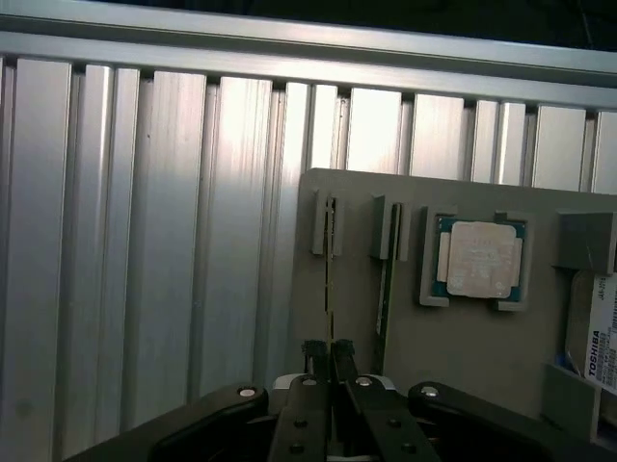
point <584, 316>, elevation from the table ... 28 millimetres.
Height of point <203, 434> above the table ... 145 millimetres.
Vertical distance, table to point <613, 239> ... 46 millimetres.
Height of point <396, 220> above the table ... 34 millimetres.
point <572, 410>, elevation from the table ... 31 millimetres.
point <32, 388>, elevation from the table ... 0 millimetres.
